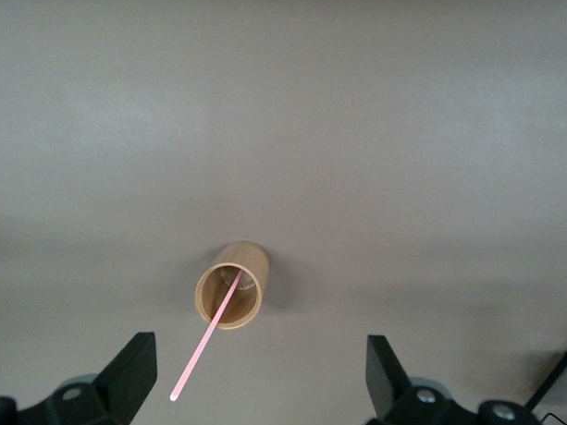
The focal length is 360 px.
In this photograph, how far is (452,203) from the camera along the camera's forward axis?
0.516m

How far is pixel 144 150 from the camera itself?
0.518 metres

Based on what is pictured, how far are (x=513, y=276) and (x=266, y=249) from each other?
0.373m

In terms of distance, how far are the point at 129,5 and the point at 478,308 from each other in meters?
0.669

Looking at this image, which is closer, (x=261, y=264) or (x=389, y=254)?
(x=261, y=264)

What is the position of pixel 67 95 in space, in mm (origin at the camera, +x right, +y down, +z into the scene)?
(-309, -167, 510)

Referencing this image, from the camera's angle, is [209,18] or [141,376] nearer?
[141,376]

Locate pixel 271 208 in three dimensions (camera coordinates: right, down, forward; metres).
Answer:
(-0.018, -0.006, 0.525)

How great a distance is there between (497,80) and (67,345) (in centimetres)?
75.5

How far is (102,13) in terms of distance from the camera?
0.491 m

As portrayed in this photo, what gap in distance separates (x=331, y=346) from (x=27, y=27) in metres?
0.637

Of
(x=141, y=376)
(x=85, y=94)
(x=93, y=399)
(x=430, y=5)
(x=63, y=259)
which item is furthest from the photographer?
(x=63, y=259)

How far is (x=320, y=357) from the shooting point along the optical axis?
1.829ft

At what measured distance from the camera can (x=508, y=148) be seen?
0.501m

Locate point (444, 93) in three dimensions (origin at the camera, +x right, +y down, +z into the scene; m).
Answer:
(0.225, -0.166, 0.493)

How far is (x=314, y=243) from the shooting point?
1.741 feet

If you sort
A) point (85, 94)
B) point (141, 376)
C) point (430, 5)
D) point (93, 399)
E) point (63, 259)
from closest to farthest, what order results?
1. point (93, 399)
2. point (141, 376)
3. point (430, 5)
4. point (85, 94)
5. point (63, 259)

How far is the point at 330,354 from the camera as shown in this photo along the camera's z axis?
0.556 meters

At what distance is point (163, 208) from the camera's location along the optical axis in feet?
1.738

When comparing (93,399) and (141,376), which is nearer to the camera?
(93,399)

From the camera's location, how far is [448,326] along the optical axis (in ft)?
1.783

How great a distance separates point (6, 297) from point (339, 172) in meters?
0.548

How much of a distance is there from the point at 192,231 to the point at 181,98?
19.2 centimetres
